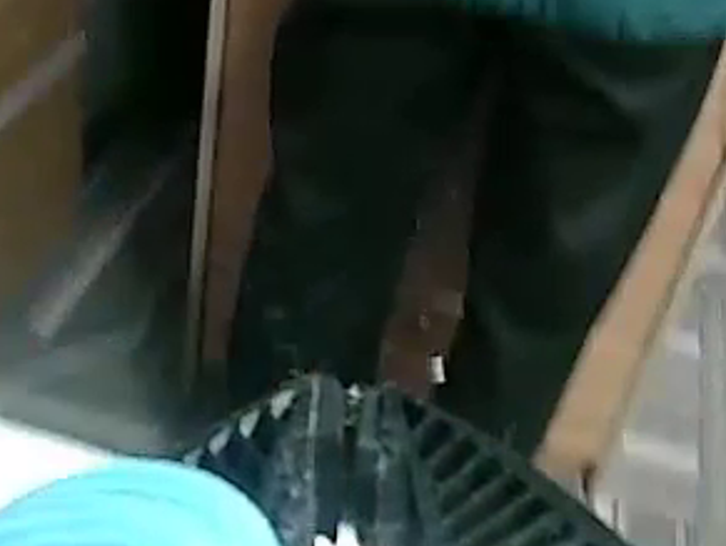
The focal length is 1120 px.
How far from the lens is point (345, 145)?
784mm

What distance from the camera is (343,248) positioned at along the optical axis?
84.1 cm

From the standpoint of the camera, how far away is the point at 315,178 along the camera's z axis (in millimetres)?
809

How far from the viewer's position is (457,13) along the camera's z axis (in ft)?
2.351

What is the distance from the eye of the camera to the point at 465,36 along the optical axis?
73.2cm

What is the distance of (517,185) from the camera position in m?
0.790

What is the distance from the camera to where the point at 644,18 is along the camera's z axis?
2.164 ft

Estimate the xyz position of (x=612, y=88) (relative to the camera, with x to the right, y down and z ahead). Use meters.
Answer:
(0.160, -0.118, 0.712)

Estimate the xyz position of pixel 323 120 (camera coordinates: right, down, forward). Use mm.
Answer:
(-28, -106, 780)

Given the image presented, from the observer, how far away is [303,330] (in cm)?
89.5

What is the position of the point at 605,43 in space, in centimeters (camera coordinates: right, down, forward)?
(15.1, -14.4, 69.4)

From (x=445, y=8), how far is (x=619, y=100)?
0.418 ft

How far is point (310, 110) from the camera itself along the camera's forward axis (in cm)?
78.5
